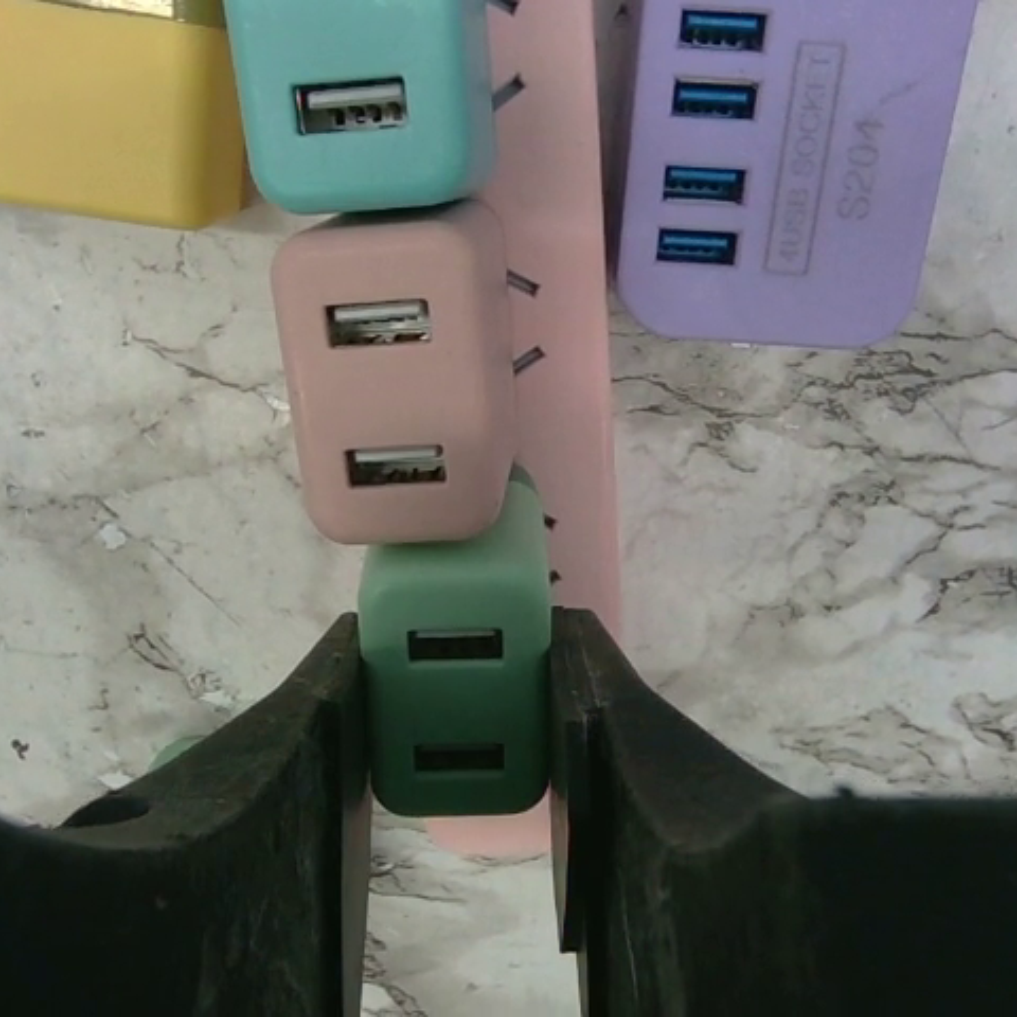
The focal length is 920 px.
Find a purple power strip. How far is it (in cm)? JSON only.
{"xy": [793, 90], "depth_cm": 13.7}
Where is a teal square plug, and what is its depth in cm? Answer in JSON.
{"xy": [363, 73], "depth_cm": 9.8}
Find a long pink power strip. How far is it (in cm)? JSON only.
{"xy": [545, 195], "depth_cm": 14.6}
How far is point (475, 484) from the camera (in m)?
0.116
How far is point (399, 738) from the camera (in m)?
0.127
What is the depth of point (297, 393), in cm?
11.2
